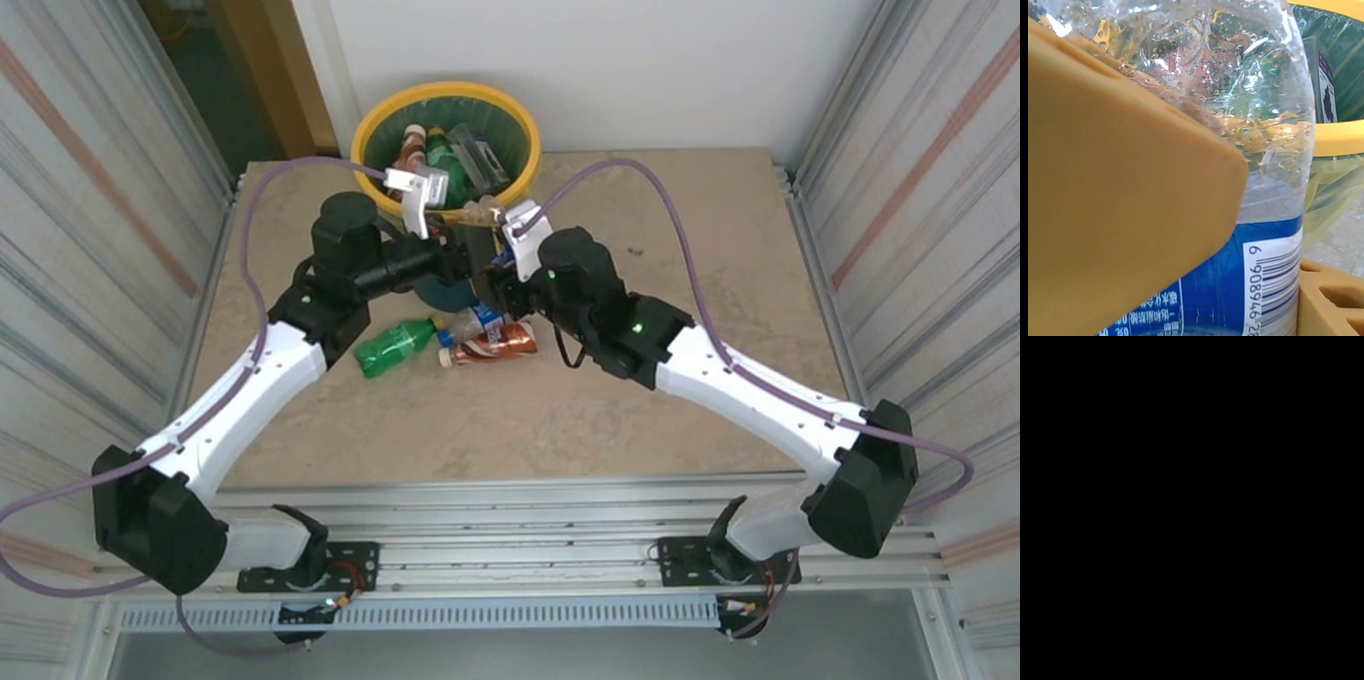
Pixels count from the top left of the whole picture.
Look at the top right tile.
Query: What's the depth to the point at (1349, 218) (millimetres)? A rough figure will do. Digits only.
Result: 473
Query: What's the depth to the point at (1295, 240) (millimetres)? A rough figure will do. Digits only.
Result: 61
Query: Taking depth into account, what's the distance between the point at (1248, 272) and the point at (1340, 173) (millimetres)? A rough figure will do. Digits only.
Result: 143
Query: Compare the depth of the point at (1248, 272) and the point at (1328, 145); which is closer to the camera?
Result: point at (1248, 272)
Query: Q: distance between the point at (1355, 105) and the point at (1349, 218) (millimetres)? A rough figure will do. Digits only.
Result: 243
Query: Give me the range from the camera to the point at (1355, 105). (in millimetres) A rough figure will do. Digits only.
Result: 299
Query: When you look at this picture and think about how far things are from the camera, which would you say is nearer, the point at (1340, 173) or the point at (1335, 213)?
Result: point at (1340, 173)
